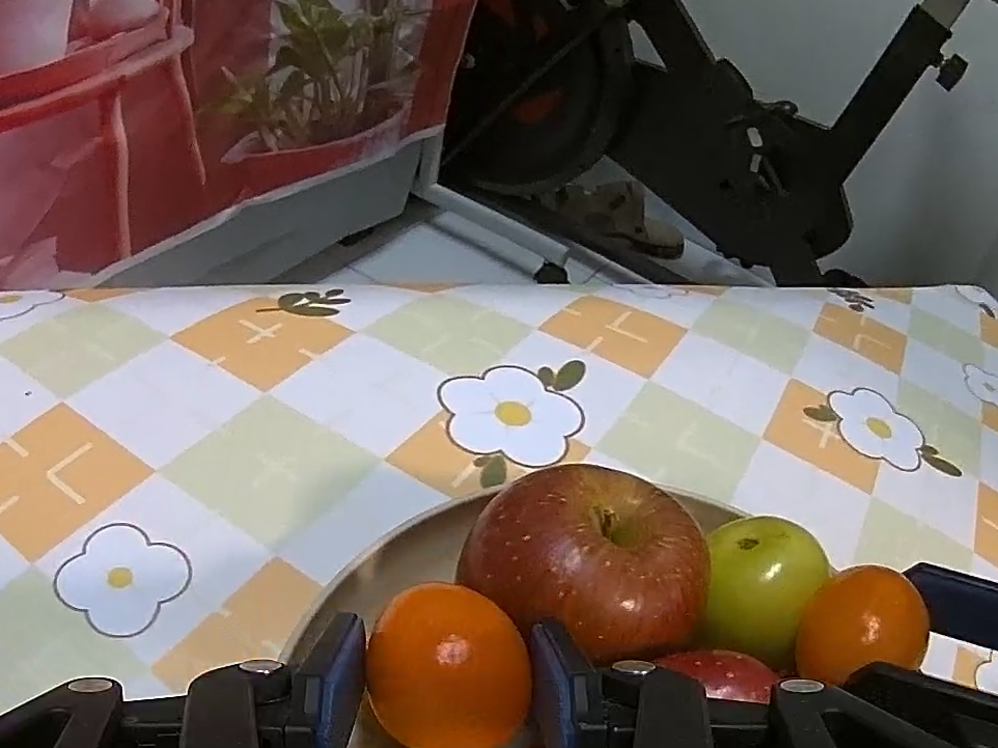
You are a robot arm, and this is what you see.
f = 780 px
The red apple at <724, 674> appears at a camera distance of 15.3 centimeters.
